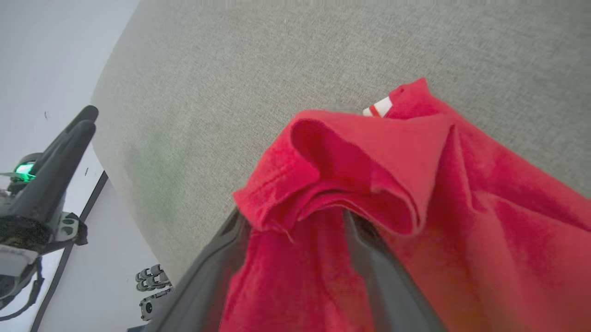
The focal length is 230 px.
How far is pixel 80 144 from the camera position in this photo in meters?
0.16

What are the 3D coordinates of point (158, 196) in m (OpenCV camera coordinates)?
(-0.146, 0.034, 0.240)

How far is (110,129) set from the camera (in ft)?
1.03

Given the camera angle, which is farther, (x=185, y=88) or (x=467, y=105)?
(x=185, y=88)

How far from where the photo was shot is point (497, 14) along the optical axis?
0.13 m

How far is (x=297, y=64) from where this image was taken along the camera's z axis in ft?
0.60

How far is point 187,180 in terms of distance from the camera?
0.22 meters

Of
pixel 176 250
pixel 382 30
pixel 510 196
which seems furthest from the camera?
pixel 176 250

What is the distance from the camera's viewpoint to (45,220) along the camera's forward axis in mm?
161

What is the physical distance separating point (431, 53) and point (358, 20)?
0.06 meters

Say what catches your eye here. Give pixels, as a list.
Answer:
- garment (369, 152)

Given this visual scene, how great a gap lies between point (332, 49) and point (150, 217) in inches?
9.80

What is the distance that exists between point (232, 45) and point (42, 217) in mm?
212

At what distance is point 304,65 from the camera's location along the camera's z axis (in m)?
0.18

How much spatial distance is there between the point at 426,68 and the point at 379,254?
12.7 cm

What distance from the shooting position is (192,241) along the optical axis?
0.21 metres

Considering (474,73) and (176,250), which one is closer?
(474,73)

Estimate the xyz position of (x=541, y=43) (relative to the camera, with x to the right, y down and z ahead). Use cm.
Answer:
(14.1, -7.0, 12.0)
